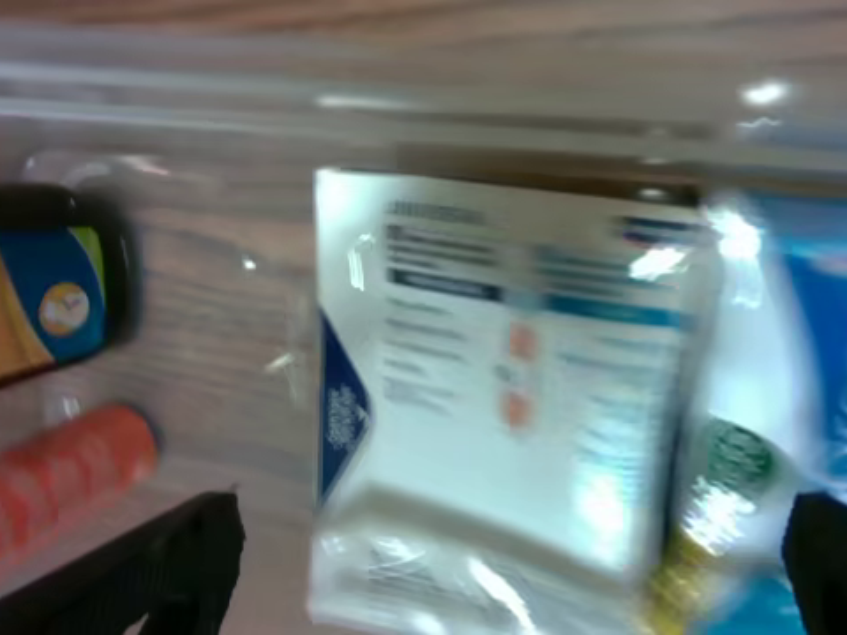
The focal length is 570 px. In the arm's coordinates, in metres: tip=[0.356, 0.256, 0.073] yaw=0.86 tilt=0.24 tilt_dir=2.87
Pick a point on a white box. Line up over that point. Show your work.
White box: pixel (510, 388)
Spot straight below the gripper: (519, 446)
Offset right in the picture ≈ -0.001 m
Offset up in the picture ≈ 0.014 m
Picture right, in the arm's axes = (cos(yaw), sin(yaw)) = (cos(0.86), sin(0.86)) = (0.652, 0.758)
Picture up, in the arm's axes = (-sin(yaw), cos(yaw)) = (-0.758, 0.652)
Move = offset right × picture right + offset up × picture up = -0.001 × (0.652, 0.758) + 0.014 × (-0.758, 0.652) = (-0.011, 0.008) m
Target = tip + move = (0.356, 0.256) + (-0.011, 0.008) = (0.345, 0.264) m
Length of the move = √((-0.011)² + 0.008²) = 0.014 m
Lined up before the move (within 0.02 m)? 0.014 < 0.02, so yes
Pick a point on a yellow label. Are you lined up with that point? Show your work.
Yellow label: pixel (9, 300)
Spot straight below the gripper: (519, 446)
Offset right in the picture ≈ -0.134 m
Offset up in the picture ≈ 0.026 m
Picture right, in the arm's axes = (cos(yaw), sin(yaw)) = (cos(0.86), sin(0.86)) = (0.652, 0.758)
Picture up, in the arm's axes = (-sin(yaw), cos(yaw)) = (-0.758, 0.652)
Move = offset right × picture right + offset up × picture up = -0.134 × (0.652, 0.758) + 0.026 × (-0.758, 0.652) = (-0.107, -0.085) m
Target = tip + move = (0.356, 0.256) + (-0.107, -0.085) = (0.249, 0.171) m
Length of the move = √((-0.107)² + (-0.085)²) = 0.137 m
Lined up (within 0.02 m)? 0.137 ≥ 0.02, so no
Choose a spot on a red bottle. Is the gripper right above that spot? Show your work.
Red bottle: pixel (52, 485)
Spot straight below the gripper: (519, 446)
Offset right in the picture ≈ -0.129 m
Offset up in the picture ≈ -0.025 m
Picture right, in the arm's axes = (cos(yaw), sin(yaw)) = (cos(0.86), sin(0.86)) = (0.652, 0.758)
Picture up, in the arm's axes = (-sin(yaw), cos(yaw)) = (-0.758, 0.652)
Move = offset right × picture right + offset up × picture up = -0.129 × (0.652, 0.758) + (-0.025) × (-0.758, 0.652) = (-0.065, -0.114) m
Target = tip + move = (0.356, 0.256) + (-0.065, -0.114) = (0.291, 0.142) m
Length of the move = √((-0.065)² + (-0.114)²) = 0.131 m
Lined up (within 0.02 m)? 0.131 ≥ 0.02, so no
